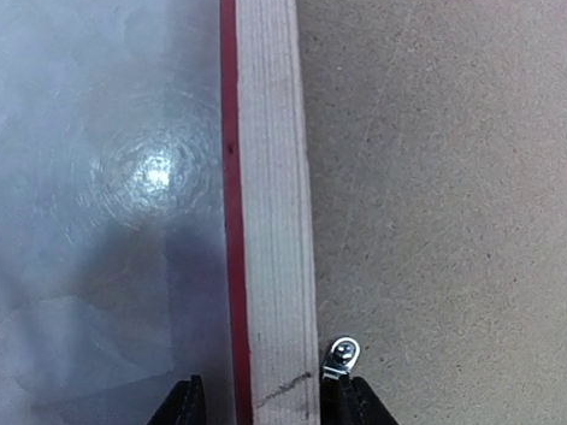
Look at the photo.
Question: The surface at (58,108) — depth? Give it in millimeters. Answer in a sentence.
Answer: In camera coordinates, the surface at (58,108) has a depth of 94 millimeters.

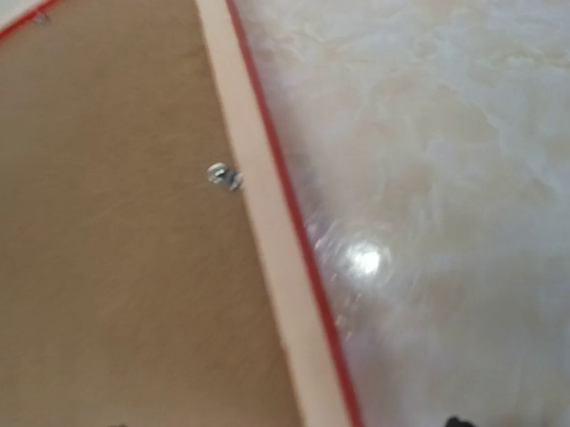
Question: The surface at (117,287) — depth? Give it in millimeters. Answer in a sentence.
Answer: In camera coordinates, the surface at (117,287) has a depth of 204 millimeters.

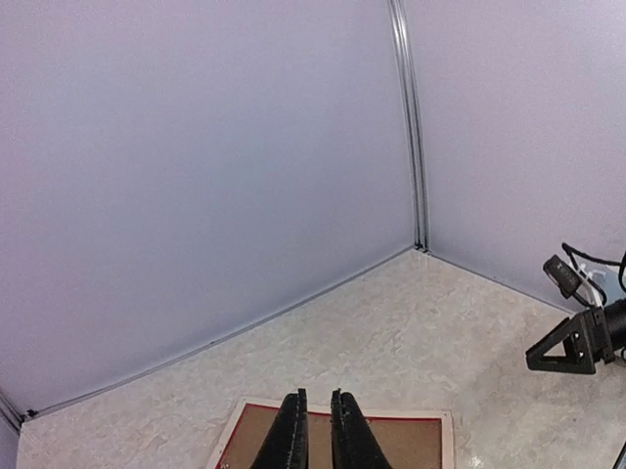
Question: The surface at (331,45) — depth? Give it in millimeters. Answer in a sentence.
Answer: In camera coordinates, the surface at (331,45) has a depth of 699 millimeters.

